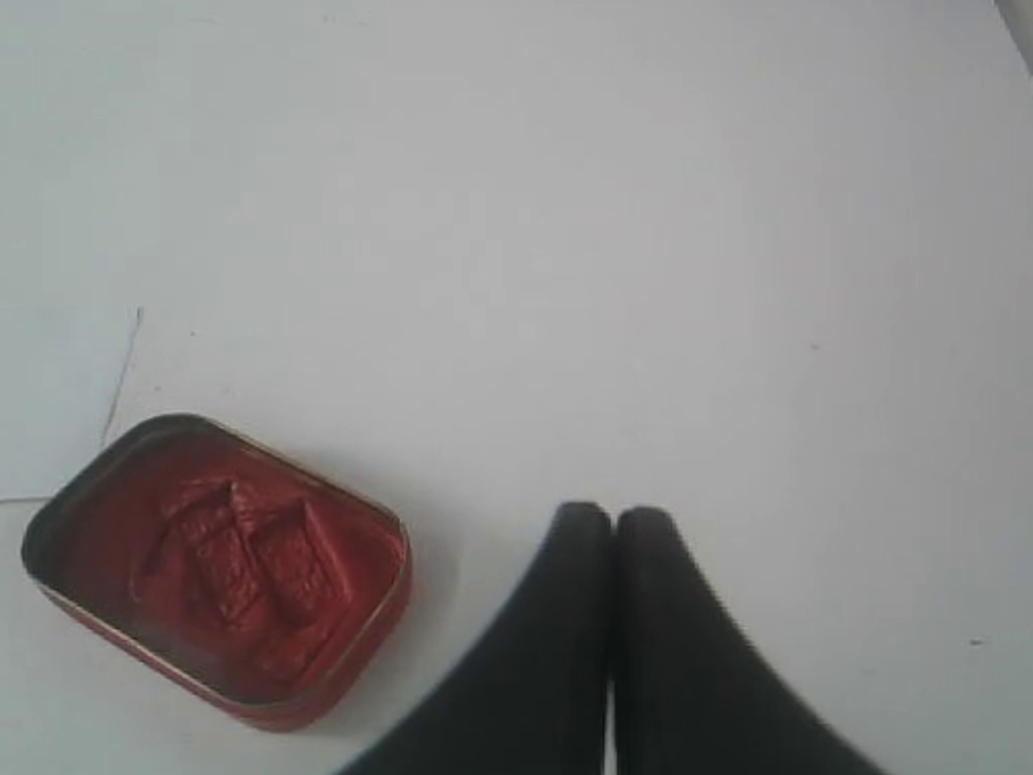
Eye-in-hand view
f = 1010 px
How wide is the open red ink tin near (220, 562), for grasping purposes?
Answer:
8.6 cm
Which one is more in the foreground, the paper near (33, 400) or the open red ink tin near (220, 562)?
Answer:
the open red ink tin
I need the actual distance from the open red ink tin near (220, 562) to the paper near (33, 400), not the on-screen one.
Answer:
13.6 cm
